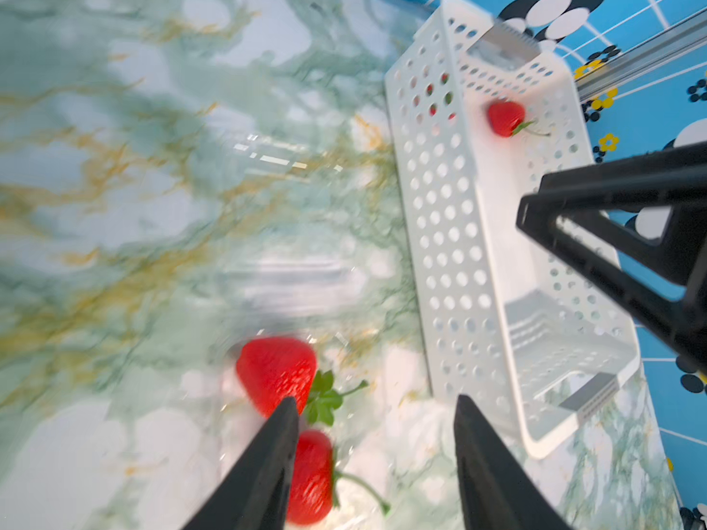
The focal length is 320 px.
The camera sees the strawberry at (275, 366) at a depth of 0.175 metres.
The white basket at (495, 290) lies ahead of the gripper tips, along the gripper axis, by 0.100 metres.
